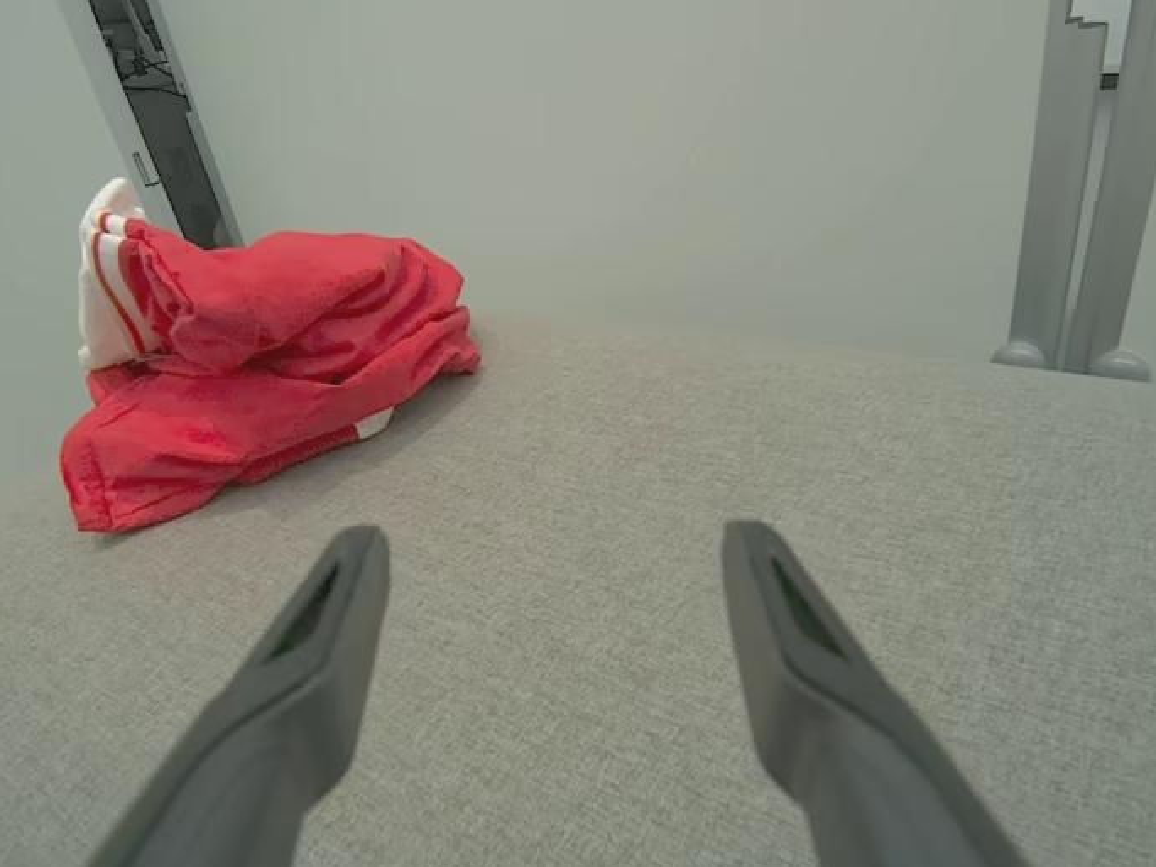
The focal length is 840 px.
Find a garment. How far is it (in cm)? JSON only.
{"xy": [257, 347], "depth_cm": 35.0}
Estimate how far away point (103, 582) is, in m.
0.358
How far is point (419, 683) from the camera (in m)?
0.267
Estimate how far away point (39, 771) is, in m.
0.278
